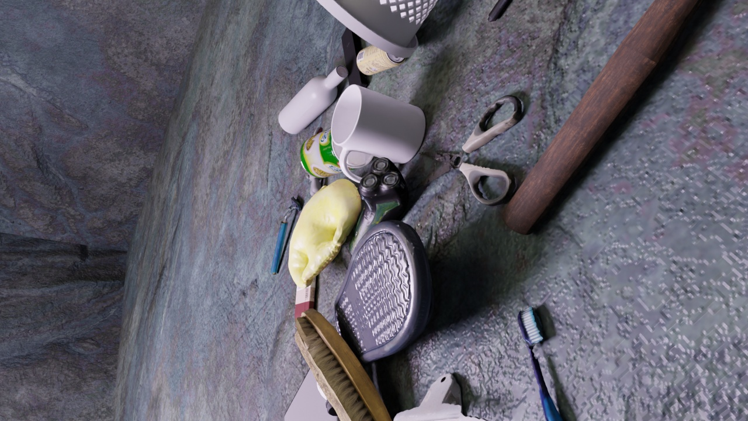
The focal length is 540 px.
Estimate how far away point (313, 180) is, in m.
0.865
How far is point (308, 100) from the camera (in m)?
0.882
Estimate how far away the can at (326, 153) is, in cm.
77.2
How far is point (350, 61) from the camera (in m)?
0.842
